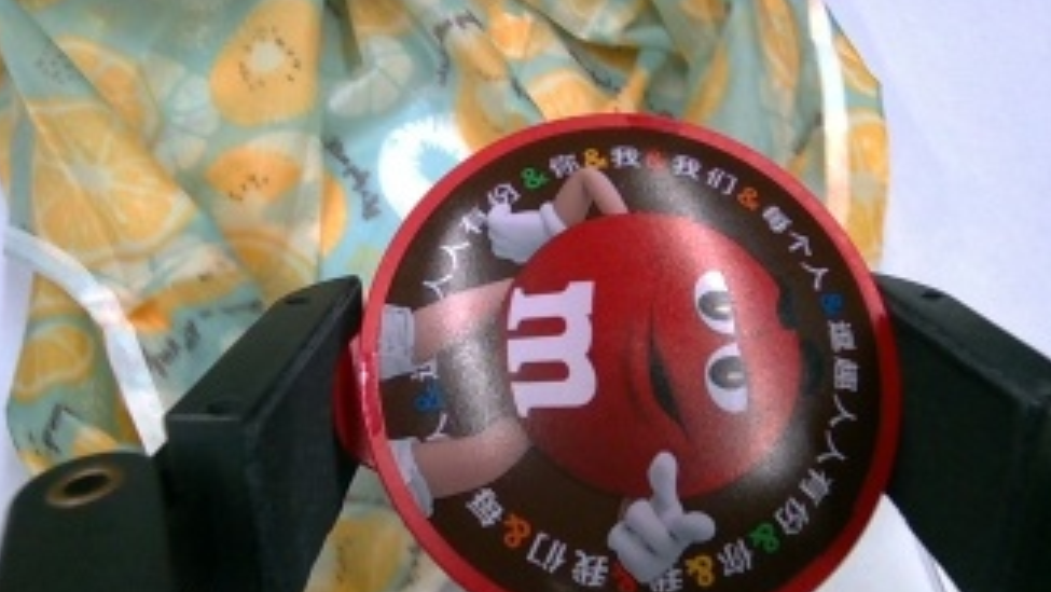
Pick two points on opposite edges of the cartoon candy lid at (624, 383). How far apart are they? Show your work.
True size ≈ 6.2 cm
Endpoints: (363, 383), (897, 383)
Size in pixels = 897 - 363 = 534 px
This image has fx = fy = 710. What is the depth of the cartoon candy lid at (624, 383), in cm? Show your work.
Depth = focal length × true size / size in pixels = 710 × 6.2 / 534 = 8.2 cm
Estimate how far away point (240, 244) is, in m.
0.223
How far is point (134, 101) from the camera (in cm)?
22.3
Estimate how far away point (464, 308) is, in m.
0.083
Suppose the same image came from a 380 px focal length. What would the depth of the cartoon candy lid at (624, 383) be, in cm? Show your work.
Depth = focal length × true size / size in pixels = 380 × 6.2 / 534 = 4.4 cm
